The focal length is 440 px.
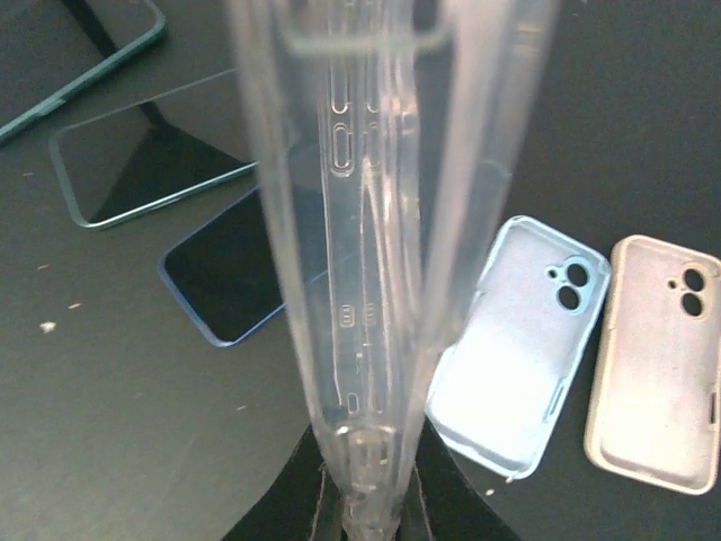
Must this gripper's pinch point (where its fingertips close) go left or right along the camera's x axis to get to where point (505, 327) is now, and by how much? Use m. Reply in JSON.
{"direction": "right", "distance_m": 0.090}

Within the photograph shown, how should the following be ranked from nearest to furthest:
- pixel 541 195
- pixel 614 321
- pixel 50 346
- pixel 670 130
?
pixel 50 346 → pixel 614 321 → pixel 541 195 → pixel 670 130

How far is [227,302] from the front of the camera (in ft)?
0.860

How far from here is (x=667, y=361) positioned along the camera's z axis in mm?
280

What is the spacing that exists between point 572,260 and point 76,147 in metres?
0.329

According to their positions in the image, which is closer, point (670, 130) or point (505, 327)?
point (505, 327)

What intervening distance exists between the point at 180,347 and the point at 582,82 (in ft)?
1.100

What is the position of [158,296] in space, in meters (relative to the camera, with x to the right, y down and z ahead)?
(-0.119, 0.015, 0.264)

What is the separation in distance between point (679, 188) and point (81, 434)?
0.419m

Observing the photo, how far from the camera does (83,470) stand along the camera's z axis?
9.45 inches

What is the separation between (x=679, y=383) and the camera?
0.277 meters

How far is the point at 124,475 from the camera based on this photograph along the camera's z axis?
0.241 m

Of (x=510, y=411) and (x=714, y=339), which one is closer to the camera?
(x=510, y=411)

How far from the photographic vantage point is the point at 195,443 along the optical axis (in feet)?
0.813

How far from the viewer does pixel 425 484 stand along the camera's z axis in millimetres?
60

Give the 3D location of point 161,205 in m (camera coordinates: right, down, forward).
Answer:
(-0.121, -0.041, 0.274)

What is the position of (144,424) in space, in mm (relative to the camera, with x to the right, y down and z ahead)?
(-120, 86, 248)

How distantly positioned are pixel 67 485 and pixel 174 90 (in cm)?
24.4

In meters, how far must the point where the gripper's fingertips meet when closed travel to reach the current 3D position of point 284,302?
0.176

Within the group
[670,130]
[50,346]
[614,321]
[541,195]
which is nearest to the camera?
[50,346]

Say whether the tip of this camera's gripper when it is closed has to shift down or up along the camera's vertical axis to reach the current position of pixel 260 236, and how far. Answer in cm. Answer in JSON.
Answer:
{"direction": "up", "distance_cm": 5.5}

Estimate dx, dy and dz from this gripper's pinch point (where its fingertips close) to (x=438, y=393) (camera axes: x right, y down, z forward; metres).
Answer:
(0.047, 0.039, 0.167)

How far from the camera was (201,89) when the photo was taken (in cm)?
28.8

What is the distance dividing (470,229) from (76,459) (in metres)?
0.268

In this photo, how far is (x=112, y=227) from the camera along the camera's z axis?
0.271 m

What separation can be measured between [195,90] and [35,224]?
0.130 meters

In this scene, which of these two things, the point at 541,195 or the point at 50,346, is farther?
the point at 541,195
